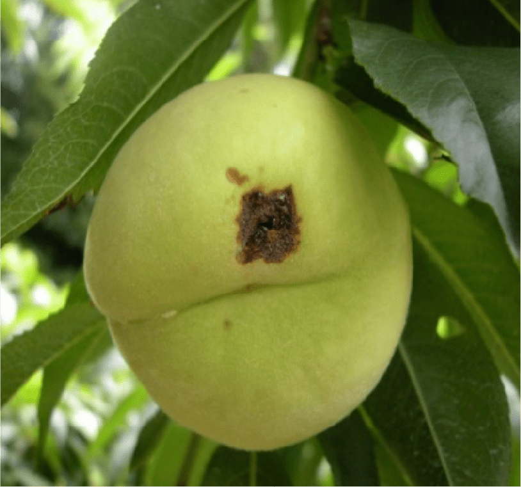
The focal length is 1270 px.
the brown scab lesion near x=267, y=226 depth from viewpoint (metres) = 0.20
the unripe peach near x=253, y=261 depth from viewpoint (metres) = 0.20
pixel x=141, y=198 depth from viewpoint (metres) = 0.20
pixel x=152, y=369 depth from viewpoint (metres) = 0.21
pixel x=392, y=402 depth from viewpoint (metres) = 0.26
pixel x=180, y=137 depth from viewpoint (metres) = 0.20
